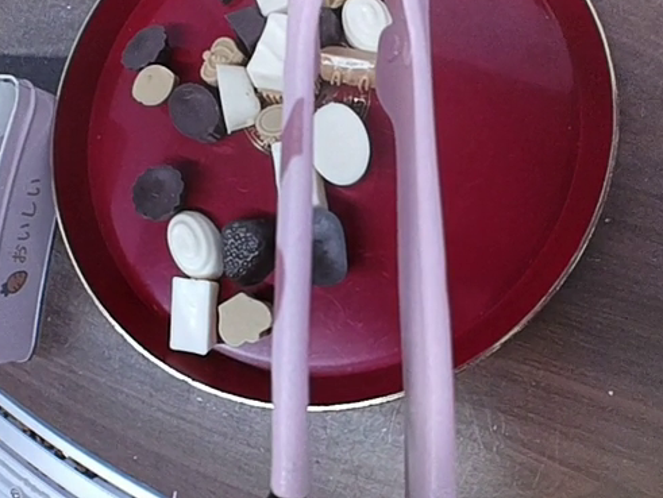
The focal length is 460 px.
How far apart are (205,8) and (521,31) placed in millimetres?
179

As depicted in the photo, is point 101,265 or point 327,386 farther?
point 101,265

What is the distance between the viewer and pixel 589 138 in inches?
7.41

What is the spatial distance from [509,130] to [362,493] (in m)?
0.197

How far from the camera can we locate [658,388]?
0.184 metres

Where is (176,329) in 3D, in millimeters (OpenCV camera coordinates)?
(-77, 40, 217)

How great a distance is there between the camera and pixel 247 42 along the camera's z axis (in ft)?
0.670

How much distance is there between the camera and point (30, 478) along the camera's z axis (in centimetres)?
26.1

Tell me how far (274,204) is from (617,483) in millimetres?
232

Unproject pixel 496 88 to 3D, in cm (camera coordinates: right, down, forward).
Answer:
(8.0, -7.9, 20.6)

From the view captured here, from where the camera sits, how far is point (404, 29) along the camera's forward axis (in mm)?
76

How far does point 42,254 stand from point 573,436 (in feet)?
1.061

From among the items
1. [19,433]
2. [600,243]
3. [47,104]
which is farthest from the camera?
[19,433]

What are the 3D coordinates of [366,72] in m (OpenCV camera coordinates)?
(0.016, -0.081, 0.200)

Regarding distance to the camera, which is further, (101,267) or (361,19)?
(101,267)

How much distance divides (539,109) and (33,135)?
0.275 m

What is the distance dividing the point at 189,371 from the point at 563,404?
18.3cm

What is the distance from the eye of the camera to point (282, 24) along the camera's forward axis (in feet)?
0.640

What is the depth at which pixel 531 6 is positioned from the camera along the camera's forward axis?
20.3 cm

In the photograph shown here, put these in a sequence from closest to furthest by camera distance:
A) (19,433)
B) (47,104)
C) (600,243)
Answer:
(600,243), (47,104), (19,433)

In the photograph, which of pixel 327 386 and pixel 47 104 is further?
pixel 47 104

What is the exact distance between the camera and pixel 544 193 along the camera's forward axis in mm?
199

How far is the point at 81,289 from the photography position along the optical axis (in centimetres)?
25.4
